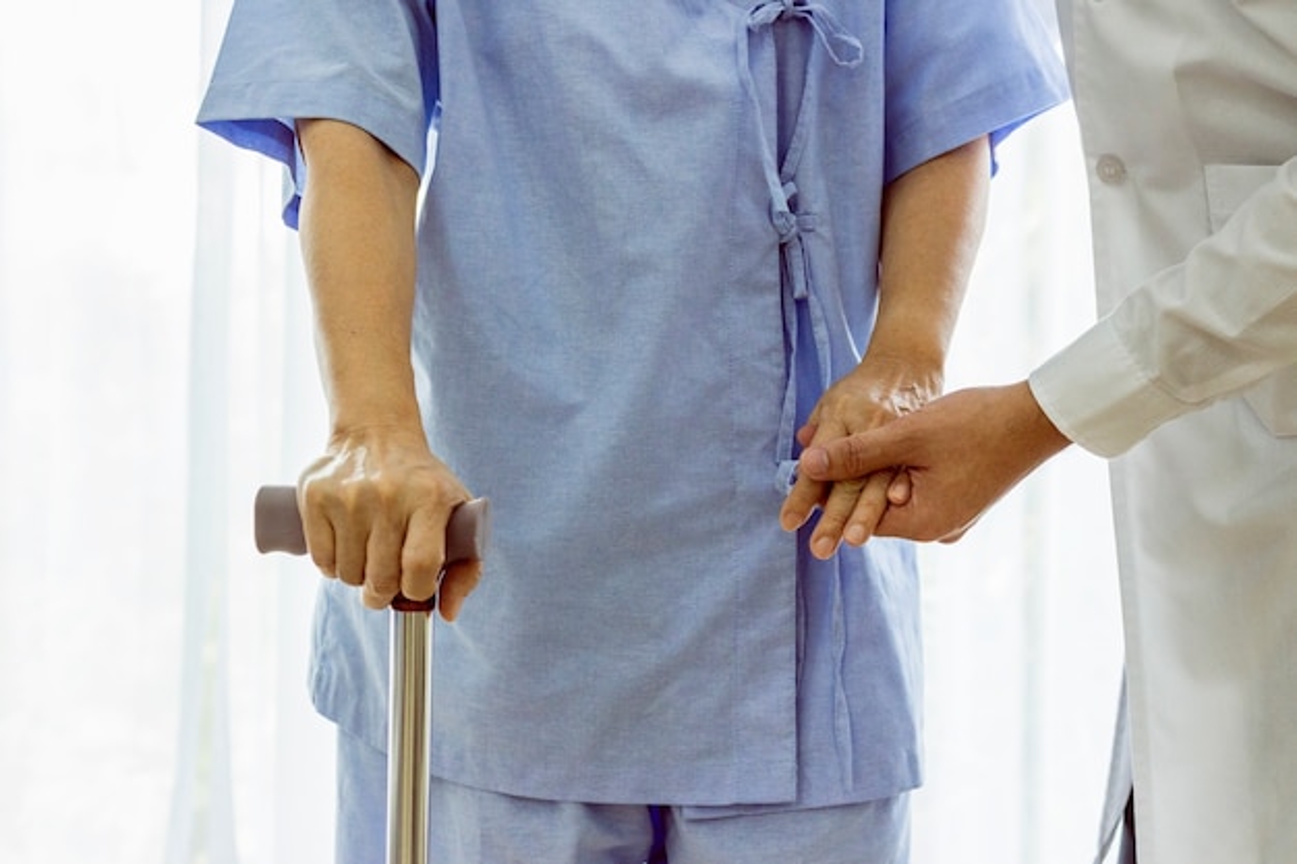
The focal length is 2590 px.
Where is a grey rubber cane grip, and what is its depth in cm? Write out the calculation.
Pixel: (295, 543)
Opposite edges: (253, 521), (490, 531)
Span in pixels = √((490 − 253)² + (531 − 521)²) = 237 px
Real span ≈ 12.3 cm
Depth = focal length × real span / span in pixels = 2590 × 12.3 / 237 = 134.4 cm
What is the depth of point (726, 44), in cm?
154.9
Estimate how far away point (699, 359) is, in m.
1.536
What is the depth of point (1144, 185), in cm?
156.3
